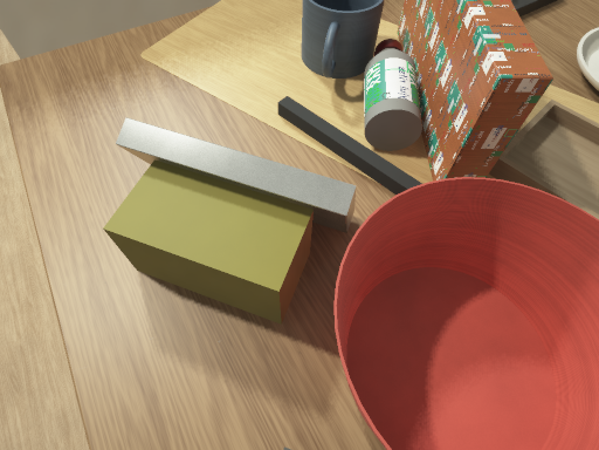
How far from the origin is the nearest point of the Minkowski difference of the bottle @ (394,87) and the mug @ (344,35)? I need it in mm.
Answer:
5
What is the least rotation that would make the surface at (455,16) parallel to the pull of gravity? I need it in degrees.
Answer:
0
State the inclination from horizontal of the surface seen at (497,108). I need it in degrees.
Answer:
90
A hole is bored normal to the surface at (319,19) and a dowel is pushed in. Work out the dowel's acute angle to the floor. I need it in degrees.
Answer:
0
